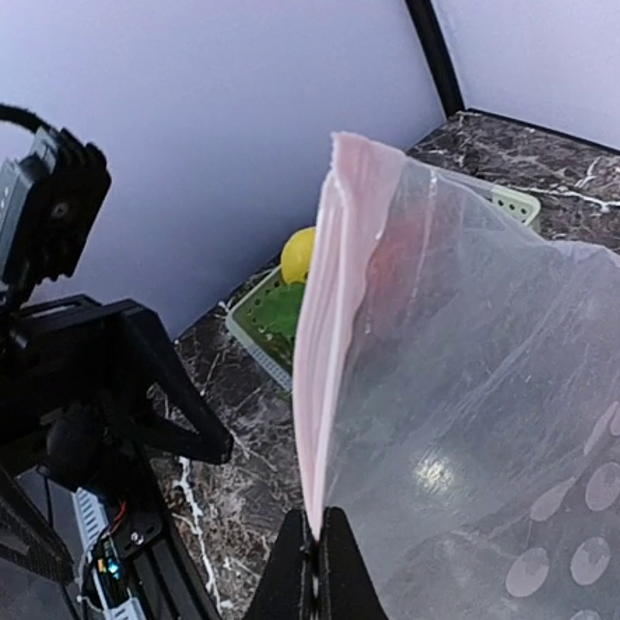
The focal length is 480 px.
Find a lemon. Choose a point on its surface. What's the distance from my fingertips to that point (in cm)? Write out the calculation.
Where the fingertips would meet: at (316, 528), depth ≈ 9.4 cm
Lemon: at (297, 254), depth ≈ 47.6 cm
Ahead = object depth - fingertip depth = 47.6 - 9.4 = 38.2 cm
Right of the fingertips ≈ -1.8 cm
Down from the fingertips ≈ -8.3 cm
Total distance = √(ahead² + right² + down²) = √(38.2² + (-1.8)² + (-8.3)²) = 39.1 cm
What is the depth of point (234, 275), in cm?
71.8
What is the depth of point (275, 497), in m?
0.433
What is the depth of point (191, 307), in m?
0.702
